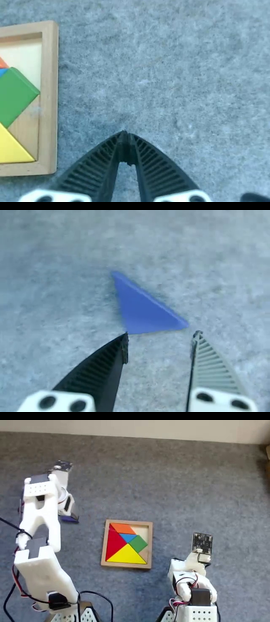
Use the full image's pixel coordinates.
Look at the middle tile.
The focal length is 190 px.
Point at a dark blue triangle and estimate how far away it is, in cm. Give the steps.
Pixel: (143, 311)
Edges: (126, 330), (152, 295)
Size in pixels = √((152 − 126)² + (330 − 295)²) = 44 px
Real size ≈ 3.3 cm
Depth = focal length × real size ÷ size in pixels = 190 × 3.3 ÷ 44 = 14.2 cm
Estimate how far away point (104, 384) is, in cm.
8.8
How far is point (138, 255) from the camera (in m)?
0.123
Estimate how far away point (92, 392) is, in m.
0.083
